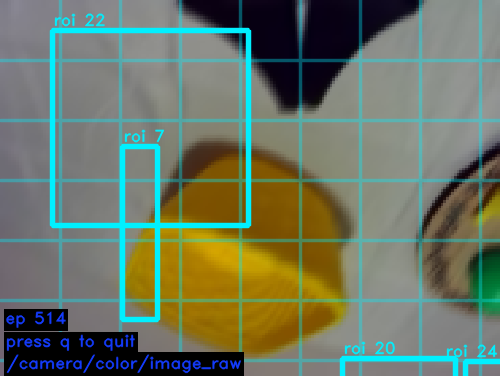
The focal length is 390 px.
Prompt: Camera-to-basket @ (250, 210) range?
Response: About 28.7 cm.

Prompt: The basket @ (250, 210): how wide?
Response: 16.1 cm wide.

